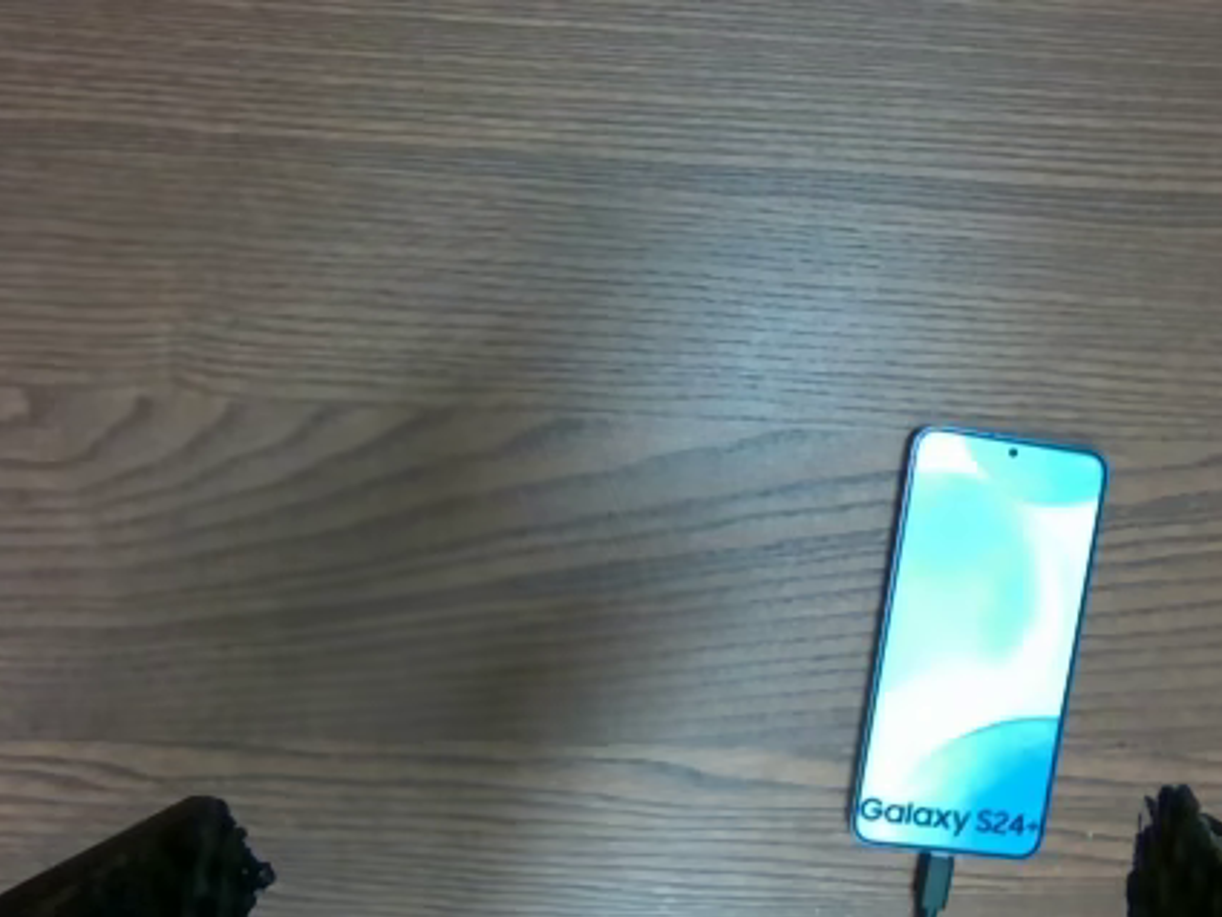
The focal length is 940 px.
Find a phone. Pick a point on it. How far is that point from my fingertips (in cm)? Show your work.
Where the fingertips would meet: at (694, 851), depth ≈ 9.5 cm
Phone: at (1004, 494), depth ≈ 34.3 cm
Ahead = object depth − fingertip depth = 34.3 − 9.5 = 24.8 cm
Right of the fingertips ≈ 11.1 cm
Down from the fingertips ≈ -4.3 cm
Distance = √(ahead² + right² + down²) = √(24.8² + 11.1² + (-4.3)²) = 27.5 cm
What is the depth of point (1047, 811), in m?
0.365
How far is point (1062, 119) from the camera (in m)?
0.341
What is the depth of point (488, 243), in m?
0.326
